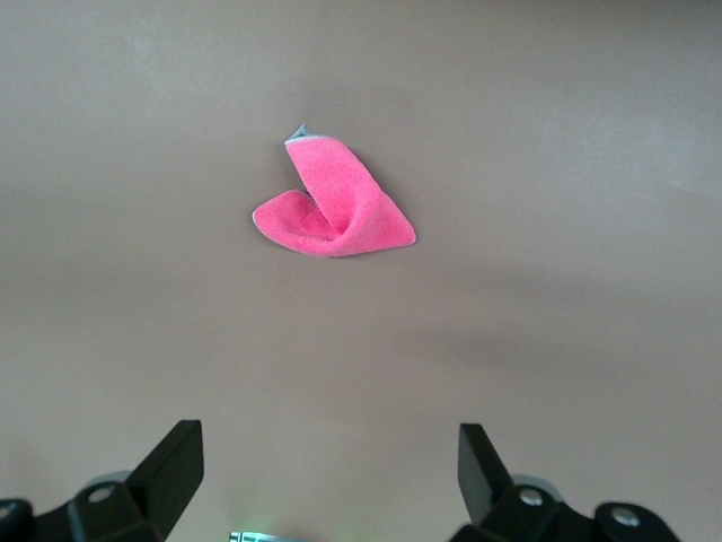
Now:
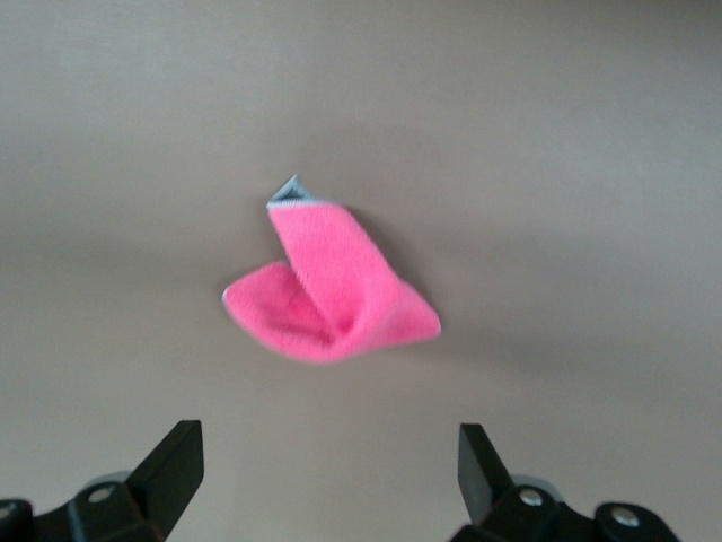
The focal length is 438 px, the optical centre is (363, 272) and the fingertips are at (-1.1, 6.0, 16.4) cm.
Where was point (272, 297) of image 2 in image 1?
[289, 213]
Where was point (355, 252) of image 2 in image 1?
[349, 169]
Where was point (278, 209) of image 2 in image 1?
[292, 143]
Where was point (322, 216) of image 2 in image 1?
[324, 145]
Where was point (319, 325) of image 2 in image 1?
[325, 232]
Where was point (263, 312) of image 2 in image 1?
[283, 223]
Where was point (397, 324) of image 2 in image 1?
[381, 226]
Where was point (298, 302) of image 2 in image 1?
[308, 219]
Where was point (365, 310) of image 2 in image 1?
[357, 211]
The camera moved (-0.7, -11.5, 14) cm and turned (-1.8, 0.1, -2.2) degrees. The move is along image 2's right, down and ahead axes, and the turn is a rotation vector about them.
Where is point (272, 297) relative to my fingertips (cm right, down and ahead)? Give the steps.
Same point in image 1: (289, 213)
Lens distortion: small
Corrected for the turn = (289, 213) rotated by (1.8, -0.1, 2.2) degrees = (290, 196)
Shift in y = 196 - 297 = -101 px
Pixels from centre = 196 - 272 = -76 px
Depth = (focal length * move down - pixels from centre * move ahead) / shift = (438 * (-11.5) - (-76) * 14) / (-101) = (-5037 - (-1064)) / (-101) = -3973 / (-101) = 39.3 cm
Right of the camera = (x - centre x) * depth / focal length = (272 - 363) * 39.3 / 438 = -8.2 cm
Down from the camera = (y - centre y) * depth / focal length = (297 - 272) * 39.3 / 438 = 2.2 cm
From the fingertips = (right, down, depth) - fingertips = (-8.2, 2.2, 39.3) - (-1.1, 6.0, 16.4) = (-7.1, -3.8, 22.9) cm
Between the fingers? no
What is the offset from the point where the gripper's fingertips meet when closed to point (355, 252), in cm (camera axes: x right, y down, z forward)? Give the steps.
Same point in image 1: (349, 169)
Lens distortion: small
Corrected for the turn = (349, 169) rotated by (1.8, -0.1, 2.2) degrees = (352, 154)
Shift in y = 154 - 252 = -98 px
Pixels from centre = 154 - 272 = -118 px
Depth = (focal length * move down - pixels from centre * move ahead) / shift = (438 * (-11.5) - (-118) * 14) / (-98) = (-5037 - (-1652)) / (-98) = -3385 / (-98) = 34.5 cm
Right of the camera = (x - centre x) * depth / focal length = (355 - 363) * 34.5 / 438 = -0.6 cm
Down from the camera = (y - centre y) * depth / focal length = (252 - 272) * 34.5 / 438 = -1.6 cm
From the fingertips = (right, down, depth) - fingertips = (-0.6, -1.6, 34.5) - (-1.1, 6.0, 16.4) = (0.5, -7.6, 18.1) cm
Between the fingers? no
